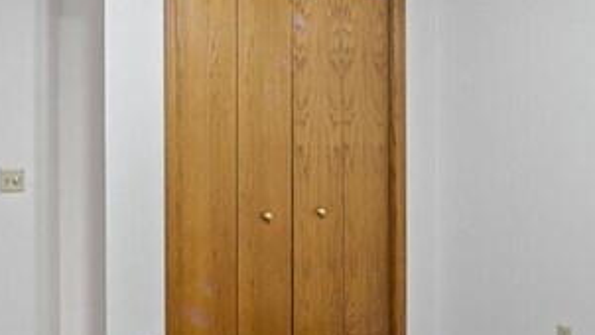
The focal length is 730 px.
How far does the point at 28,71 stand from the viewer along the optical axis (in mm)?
3233

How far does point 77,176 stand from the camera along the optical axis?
310 centimetres

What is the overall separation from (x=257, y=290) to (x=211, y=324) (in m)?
0.25

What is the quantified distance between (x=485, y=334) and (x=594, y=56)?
1.37 m

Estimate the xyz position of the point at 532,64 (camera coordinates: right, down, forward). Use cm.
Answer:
(102, -45, 324)

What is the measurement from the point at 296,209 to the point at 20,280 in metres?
1.30

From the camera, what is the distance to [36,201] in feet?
10.7

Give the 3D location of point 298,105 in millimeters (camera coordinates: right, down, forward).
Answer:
(0, -279, 3285)

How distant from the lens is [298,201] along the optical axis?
10.8 ft

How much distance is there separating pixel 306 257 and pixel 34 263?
125 centimetres

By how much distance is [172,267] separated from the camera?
292 centimetres

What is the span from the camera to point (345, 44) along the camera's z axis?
3.44m

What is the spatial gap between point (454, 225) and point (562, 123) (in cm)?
79

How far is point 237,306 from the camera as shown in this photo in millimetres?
3130

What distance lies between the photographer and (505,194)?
3.39 meters

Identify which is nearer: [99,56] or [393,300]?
[99,56]

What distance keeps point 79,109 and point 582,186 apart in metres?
2.13

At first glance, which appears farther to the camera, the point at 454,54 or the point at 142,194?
the point at 454,54

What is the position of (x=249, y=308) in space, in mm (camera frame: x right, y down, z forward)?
(-215, 618, 3160)

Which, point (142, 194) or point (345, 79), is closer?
point (142, 194)

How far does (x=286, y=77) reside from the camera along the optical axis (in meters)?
3.25
